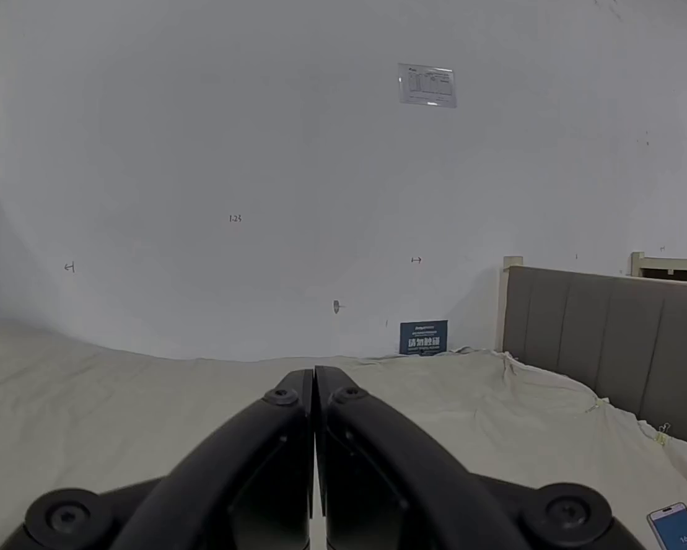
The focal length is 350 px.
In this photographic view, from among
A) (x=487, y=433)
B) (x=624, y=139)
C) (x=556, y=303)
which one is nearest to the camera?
(x=487, y=433)

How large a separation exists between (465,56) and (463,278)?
852 millimetres

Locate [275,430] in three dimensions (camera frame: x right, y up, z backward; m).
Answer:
(-0.015, -0.036, -0.076)

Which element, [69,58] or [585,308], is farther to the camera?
[69,58]

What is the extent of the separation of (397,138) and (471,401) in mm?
851

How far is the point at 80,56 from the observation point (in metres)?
0.94

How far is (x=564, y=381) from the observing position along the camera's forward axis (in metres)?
0.73

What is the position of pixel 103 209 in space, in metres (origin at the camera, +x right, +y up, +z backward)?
(-0.841, 0.204, -1.028)

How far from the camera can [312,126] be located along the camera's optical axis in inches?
43.01

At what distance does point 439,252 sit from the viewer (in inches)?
46.88

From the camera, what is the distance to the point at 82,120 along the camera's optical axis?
976 mm

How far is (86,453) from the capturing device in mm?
464

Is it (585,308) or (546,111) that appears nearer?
(585,308)

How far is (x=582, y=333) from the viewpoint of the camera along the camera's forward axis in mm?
745

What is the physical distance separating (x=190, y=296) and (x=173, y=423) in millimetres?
537

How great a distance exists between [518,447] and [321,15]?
1.42 meters

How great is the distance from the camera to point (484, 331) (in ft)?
4.08

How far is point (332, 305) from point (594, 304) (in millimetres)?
774

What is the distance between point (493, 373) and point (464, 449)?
15.22 inches

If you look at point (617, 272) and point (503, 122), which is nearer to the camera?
point (503, 122)

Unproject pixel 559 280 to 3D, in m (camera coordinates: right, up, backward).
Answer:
(0.588, -0.034, -0.854)

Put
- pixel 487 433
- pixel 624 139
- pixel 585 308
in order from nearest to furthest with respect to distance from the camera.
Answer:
pixel 487 433 → pixel 585 308 → pixel 624 139

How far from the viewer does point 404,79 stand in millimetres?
1114
